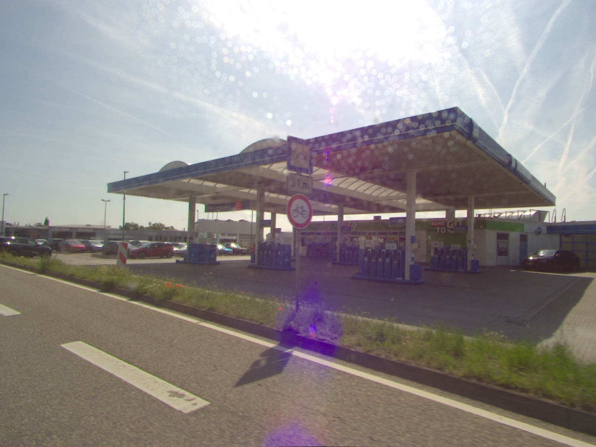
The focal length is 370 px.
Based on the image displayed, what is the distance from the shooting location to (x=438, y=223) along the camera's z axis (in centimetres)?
3107

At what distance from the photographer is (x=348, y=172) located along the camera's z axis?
17.9m

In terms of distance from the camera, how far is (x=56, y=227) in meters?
77.6

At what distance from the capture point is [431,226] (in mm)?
31629

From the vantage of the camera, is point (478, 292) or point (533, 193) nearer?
point (478, 292)

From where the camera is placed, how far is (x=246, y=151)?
1806cm

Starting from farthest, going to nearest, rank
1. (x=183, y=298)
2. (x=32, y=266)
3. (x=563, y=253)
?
(x=563, y=253)
(x=32, y=266)
(x=183, y=298)

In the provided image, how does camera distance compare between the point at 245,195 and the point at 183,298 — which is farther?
the point at 245,195

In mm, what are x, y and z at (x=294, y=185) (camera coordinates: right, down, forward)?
(-173, -2193, 21880)

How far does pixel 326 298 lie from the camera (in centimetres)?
1130

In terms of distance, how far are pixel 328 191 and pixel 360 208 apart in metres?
10.5

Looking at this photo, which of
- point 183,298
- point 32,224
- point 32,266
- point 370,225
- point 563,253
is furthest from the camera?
point 32,224

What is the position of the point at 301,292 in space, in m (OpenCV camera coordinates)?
(0.13, 2.27, 12.37)

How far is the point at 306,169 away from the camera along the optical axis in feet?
22.2

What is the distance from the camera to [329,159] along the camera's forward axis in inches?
615

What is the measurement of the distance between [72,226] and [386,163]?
7970 centimetres

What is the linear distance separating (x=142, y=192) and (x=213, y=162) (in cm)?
1175

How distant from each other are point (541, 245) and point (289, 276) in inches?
992

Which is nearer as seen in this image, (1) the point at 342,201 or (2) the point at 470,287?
(2) the point at 470,287

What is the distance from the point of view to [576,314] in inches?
375

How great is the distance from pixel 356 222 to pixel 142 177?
20538 mm

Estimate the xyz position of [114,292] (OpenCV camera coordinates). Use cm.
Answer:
(-474, 172, 975)

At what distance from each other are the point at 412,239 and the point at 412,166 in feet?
10.4
